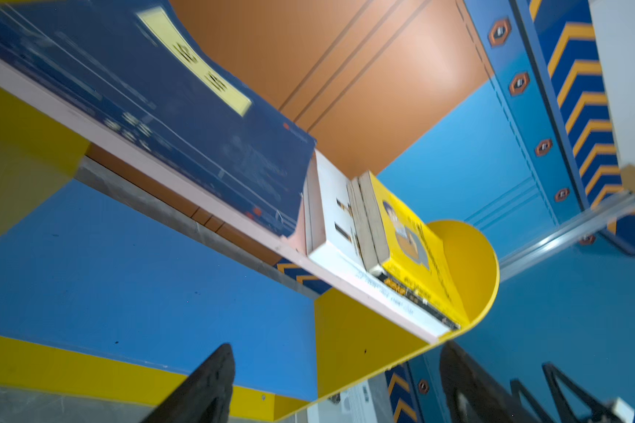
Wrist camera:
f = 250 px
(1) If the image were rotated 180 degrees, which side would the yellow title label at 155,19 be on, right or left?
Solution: right
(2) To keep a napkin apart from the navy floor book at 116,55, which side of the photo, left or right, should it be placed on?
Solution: right
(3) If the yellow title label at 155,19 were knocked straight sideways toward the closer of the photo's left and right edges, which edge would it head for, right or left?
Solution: left
